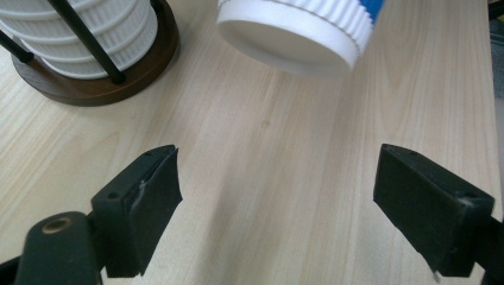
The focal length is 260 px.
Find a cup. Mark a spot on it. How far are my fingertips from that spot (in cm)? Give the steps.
Where the fingertips would meet: at (274, 159), depth ≈ 11.4 cm
Cup: at (304, 36), depth ≈ 8.0 cm
Forward = object depth - fingertip depth = 8.0 - 11.4 = -3.4 cm
Right of the fingertips ≈ 0.7 cm
Down from the fingertips ≈ -4.1 cm
Straight-line distance = √(forward² + right² + down²) = √((-3.4)² + 0.7² + (-4.1)²) = 5.4 cm
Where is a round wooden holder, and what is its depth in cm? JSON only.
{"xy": [77, 92], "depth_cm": 16.0}
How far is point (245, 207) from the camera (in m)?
0.15
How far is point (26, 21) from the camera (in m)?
0.12
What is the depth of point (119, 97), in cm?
16.7
